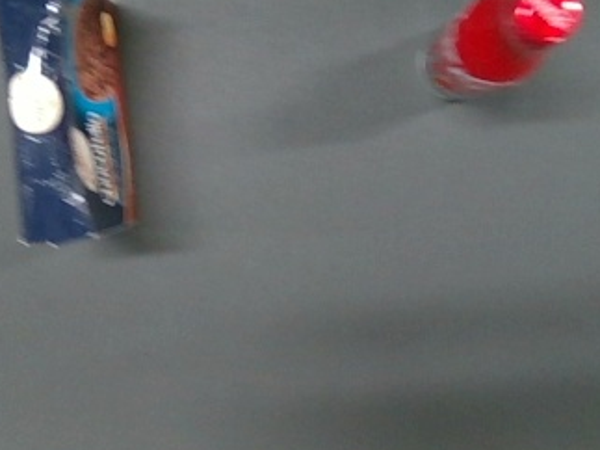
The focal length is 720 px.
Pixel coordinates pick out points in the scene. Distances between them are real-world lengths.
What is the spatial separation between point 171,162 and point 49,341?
0.14 m

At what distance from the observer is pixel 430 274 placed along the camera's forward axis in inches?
17.92

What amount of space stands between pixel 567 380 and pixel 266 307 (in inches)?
7.78

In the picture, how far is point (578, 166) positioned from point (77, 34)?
304 millimetres

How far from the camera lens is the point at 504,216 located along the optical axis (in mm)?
455

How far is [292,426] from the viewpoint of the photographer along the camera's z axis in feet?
1.50

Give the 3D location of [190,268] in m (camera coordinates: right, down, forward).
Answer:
(-0.070, 0.028, 0.453)

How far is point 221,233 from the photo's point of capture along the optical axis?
452mm

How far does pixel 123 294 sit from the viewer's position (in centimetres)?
45.3

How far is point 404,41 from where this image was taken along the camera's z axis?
0.45m

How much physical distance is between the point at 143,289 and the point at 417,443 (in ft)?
0.66

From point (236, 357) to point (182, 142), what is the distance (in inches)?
5.52

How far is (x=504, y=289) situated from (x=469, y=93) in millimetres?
123

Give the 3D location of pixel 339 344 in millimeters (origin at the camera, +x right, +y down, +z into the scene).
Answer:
(24, 76, 456)

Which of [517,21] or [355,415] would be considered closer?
[517,21]

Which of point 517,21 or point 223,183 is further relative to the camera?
point 223,183

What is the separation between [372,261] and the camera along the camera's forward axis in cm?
45.4

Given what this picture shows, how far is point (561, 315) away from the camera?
46.0 centimetres

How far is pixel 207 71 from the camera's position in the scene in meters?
0.45

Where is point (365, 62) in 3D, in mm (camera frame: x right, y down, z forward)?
(39, -98, 449)
